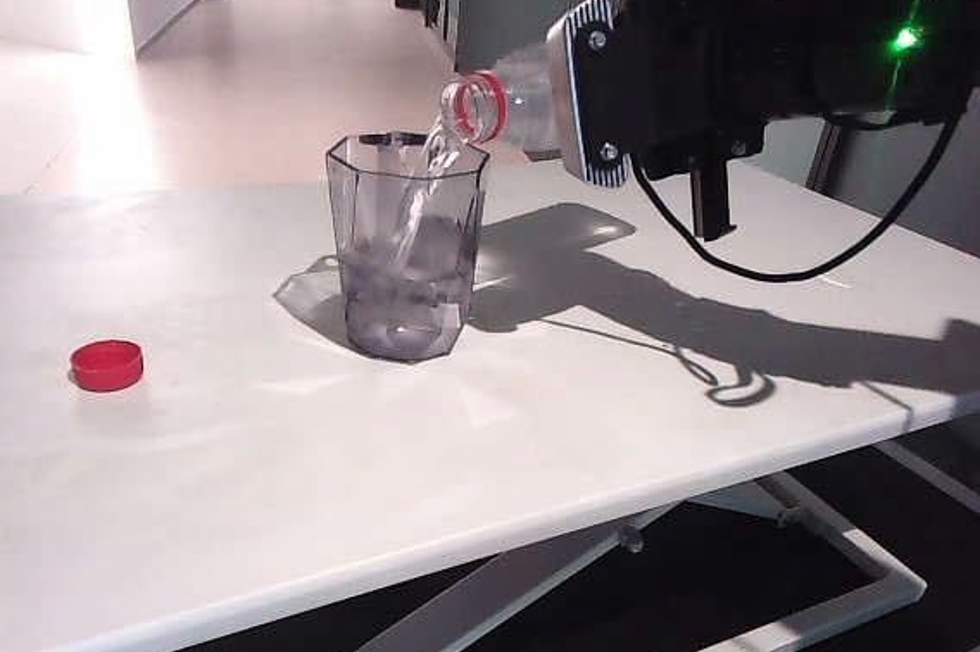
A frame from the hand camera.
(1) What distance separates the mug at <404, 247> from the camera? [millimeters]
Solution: It's about 393 mm away.
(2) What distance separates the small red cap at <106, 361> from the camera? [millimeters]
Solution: It's about 392 mm away.
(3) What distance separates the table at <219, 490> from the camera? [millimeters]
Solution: It's about 330 mm away.
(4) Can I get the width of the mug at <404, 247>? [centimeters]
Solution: About 7.4 cm.
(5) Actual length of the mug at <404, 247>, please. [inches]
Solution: Roughly 4.8 in at its longest.
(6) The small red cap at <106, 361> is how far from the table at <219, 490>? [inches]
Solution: Just about 4.4 in.
